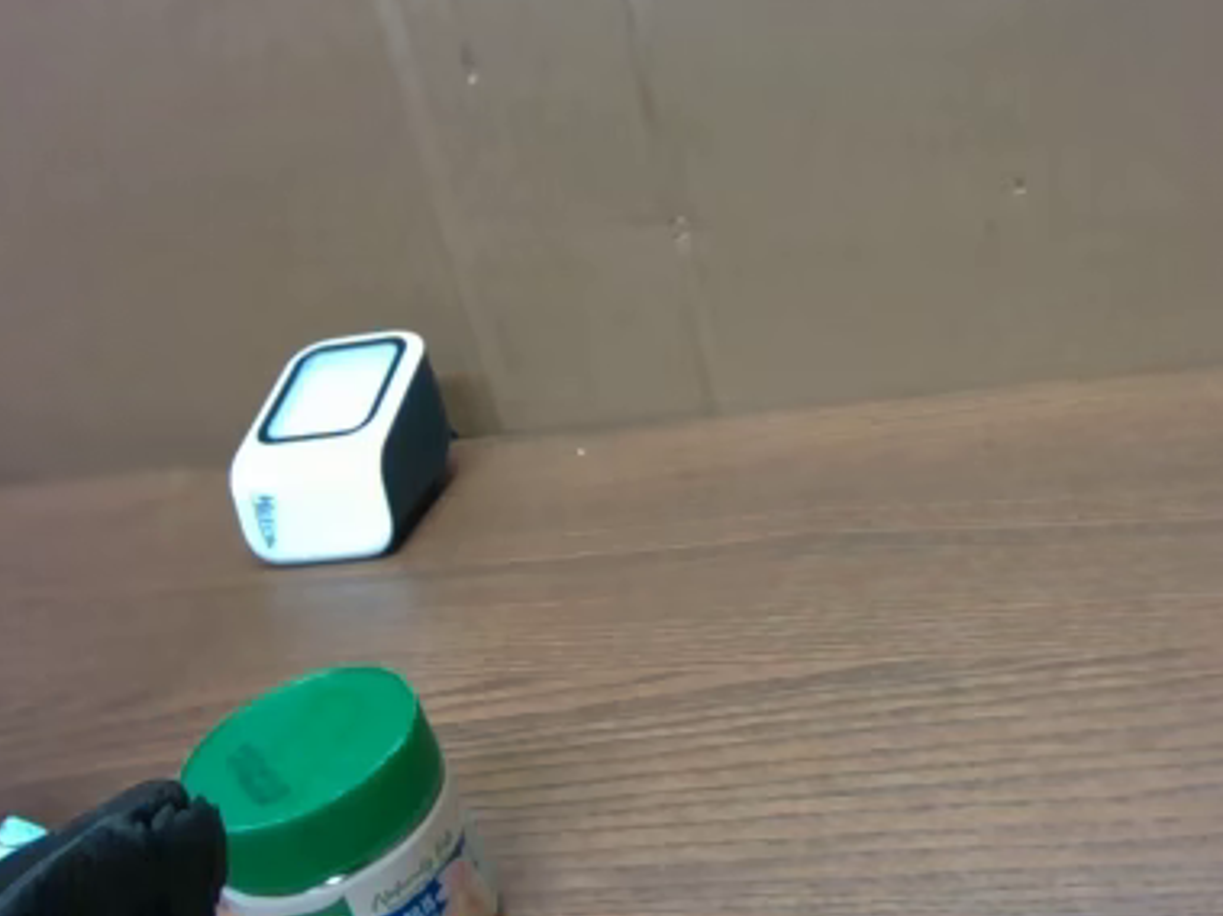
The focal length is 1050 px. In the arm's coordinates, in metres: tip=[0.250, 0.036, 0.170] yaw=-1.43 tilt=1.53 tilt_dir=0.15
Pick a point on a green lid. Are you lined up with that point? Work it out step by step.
Green lid: at (321, 769)
Going straight down, the gripper lands: below the picture
Offset right in the picture ~ -0.138 m
Offset up in the picture ~ 0.142 m
Picture right, in the arm's axes = (cos(yaw), sin(yaw)) = (cos(-1.43), sin(-1.43)) = (0.140, -0.990)
Picture up, in the arm's axes = (-sin(yaw), cos(yaw)) = (0.990, 0.140)
Move = offset right * picture right + offset up * picture up = -0.138 * (0.140, -0.990) + 0.142 * (0.990, 0.140) = (0.121, 0.157) m
New position = tip + move = (0.250, 0.036) + (0.121, 0.157) = (0.371, 0.193) m
Distance to move = sqrt(0.121**2 + 0.157**2) = 0.198 m
Lined up (within 0.02 m)? 0.198 >= 0.02, so no
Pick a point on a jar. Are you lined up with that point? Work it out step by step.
Jar: at (363, 907)
Going straight down, the gripper lands: below the picture
Offset right in the picture ~ -0.132 m
Offset up in the picture ~ 0.123 m
Picture right, in the arm's axes = (cos(yaw), sin(yaw)) = (cos(-1.43), sin(-1.43)) = (0.140, -0.990)
Picture up, in the arm's axes = (-sin(yaw), cos(yaw)) = (0.990, 0.140)
Move = offset right * picture right + offset up * picture up = -0.132 * (0.140, -0.990) + 0.123 * (0.990, 0.140) = (0.103, 0.148) m
New position = tip + move = (0.250, 0.036) + (0.103, 0.148) = (0.353, 0.184) m
Distance to move = sqrt(0.103**2 + 0.148**2) = 0.180 m
Lined up (within 0.02 m)? 0.180 >= 0.02, so no
